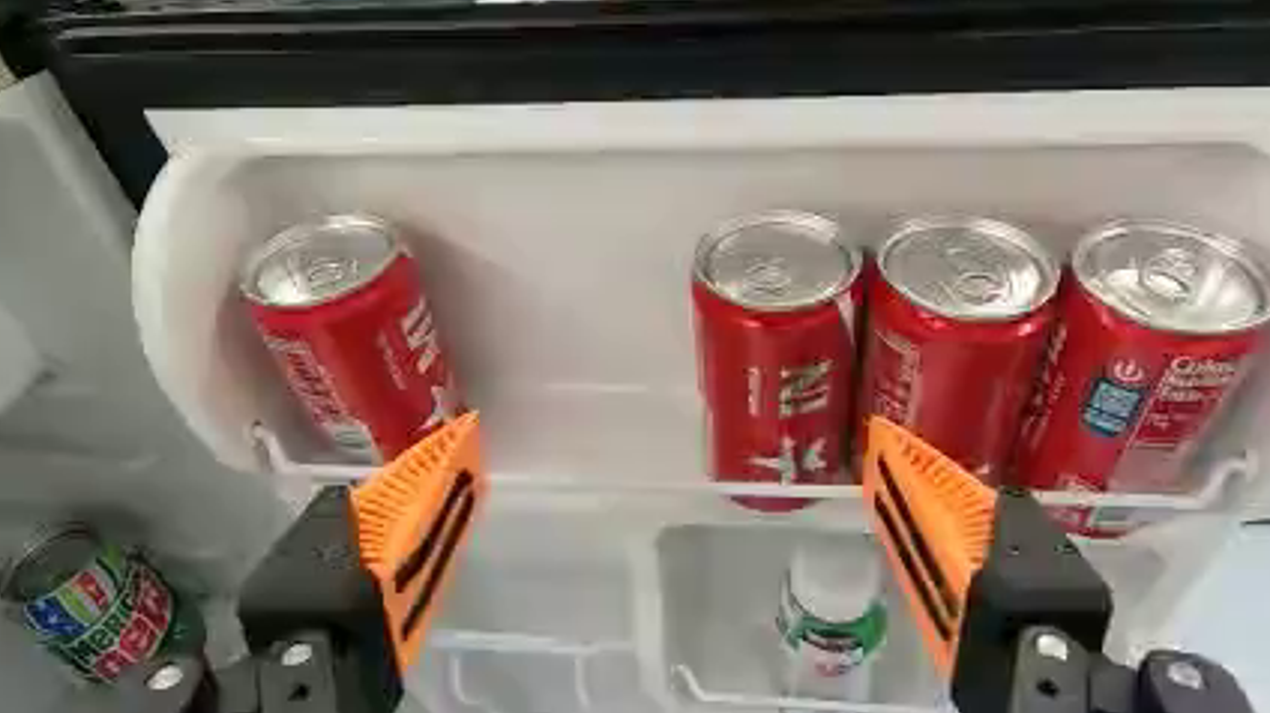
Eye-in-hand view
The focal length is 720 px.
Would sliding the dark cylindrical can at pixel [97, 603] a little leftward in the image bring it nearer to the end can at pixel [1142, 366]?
No

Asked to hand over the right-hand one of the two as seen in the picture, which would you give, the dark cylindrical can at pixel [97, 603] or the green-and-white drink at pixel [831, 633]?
The green-and-white drink

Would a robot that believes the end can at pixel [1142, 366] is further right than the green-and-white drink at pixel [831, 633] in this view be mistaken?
No

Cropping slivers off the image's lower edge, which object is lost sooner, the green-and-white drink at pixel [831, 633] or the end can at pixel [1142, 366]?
The green-and-white drink

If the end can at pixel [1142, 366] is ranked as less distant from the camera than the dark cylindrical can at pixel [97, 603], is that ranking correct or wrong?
Correct

